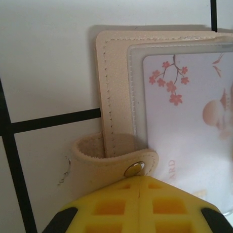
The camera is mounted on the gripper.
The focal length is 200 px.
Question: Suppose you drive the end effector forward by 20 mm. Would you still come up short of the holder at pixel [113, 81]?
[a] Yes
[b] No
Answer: b

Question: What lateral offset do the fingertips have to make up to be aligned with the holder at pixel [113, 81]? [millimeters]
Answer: left by 11 mm

